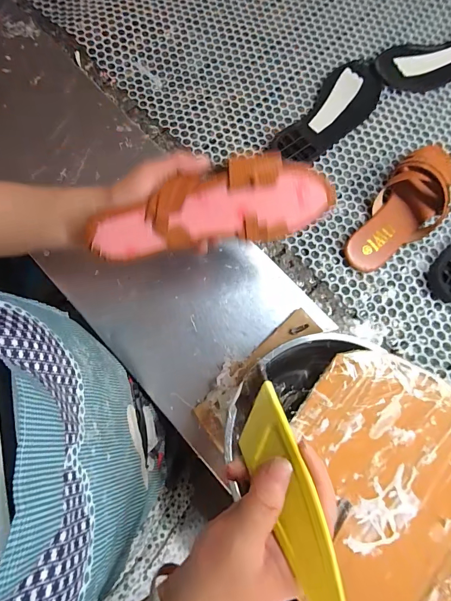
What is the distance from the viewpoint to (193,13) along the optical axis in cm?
53.8

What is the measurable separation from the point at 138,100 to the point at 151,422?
1.582 feet

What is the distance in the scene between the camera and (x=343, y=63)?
0.541 m

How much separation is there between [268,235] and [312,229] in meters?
0.184

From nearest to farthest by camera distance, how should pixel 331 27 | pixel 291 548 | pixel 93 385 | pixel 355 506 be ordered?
pixel 291 548 < pixel 93 385 < pixel 355 506 < pixel 331 27

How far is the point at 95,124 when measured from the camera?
1.526 feet

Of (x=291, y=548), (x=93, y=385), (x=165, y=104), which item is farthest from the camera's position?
(x=165, y=104)

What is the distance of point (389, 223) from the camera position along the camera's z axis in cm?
49.8

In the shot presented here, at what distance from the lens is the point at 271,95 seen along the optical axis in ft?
1.698

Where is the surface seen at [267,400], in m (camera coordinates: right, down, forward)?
(0.030, 0.071, 0.272)

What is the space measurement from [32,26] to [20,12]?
6.2cm

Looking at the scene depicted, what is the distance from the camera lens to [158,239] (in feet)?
1.045

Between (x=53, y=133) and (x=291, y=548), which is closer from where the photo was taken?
(x=291, y=548)

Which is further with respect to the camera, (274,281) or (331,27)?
(331,27)

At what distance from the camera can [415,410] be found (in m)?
0.384

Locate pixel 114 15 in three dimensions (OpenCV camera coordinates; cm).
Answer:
(-19.5, -50.1, 50.8)

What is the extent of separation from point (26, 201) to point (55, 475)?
0.254m

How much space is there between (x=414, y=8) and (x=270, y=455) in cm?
77.2

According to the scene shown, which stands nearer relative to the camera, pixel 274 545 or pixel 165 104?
pixel 274 545

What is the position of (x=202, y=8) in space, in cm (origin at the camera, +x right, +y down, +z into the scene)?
(-4.2, -54.2, 54.6)

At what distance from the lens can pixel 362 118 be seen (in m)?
0.527

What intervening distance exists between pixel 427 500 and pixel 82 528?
0.325 m

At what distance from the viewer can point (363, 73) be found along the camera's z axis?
526mm
